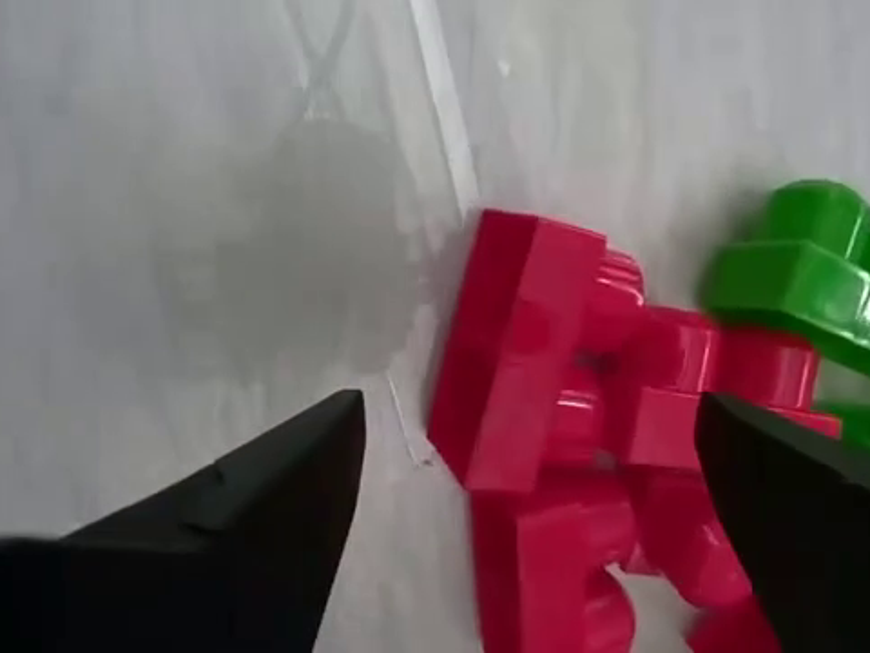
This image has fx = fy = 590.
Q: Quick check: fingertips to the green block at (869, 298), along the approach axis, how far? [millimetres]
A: 50 mm
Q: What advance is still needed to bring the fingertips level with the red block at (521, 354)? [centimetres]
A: 3.4 cm
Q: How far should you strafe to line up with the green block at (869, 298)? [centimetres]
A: right 9.3 cm
